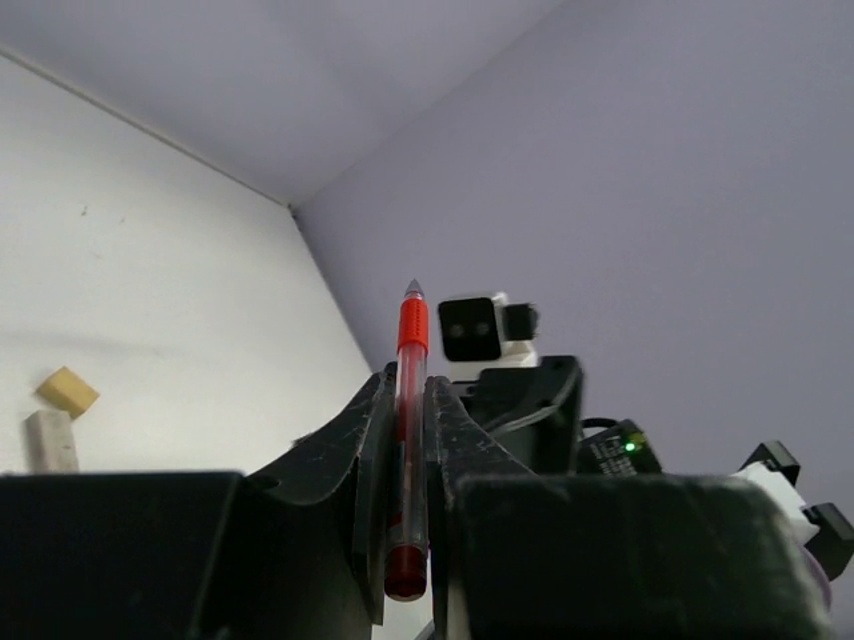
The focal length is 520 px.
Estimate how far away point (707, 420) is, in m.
0.74
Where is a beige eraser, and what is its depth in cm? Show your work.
Position in the image: (63, 390)
Edge pixels: (48, 377), (86, 409)
Size in pixels = sqrt((86 - 48)^2 + (409 - 377)^2) = 50 px
Real size: about 3.2 cm
Distance from the camera = focal length * real size / size in pixels = 520 * 3.2 / 50 = 33.3 cm
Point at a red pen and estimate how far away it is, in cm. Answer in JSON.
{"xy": [398, 586], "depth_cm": 9.5}
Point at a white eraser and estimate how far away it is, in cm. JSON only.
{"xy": [51, 450], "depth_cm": 33.0}
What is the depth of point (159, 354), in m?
0.47
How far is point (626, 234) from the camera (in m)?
0.81
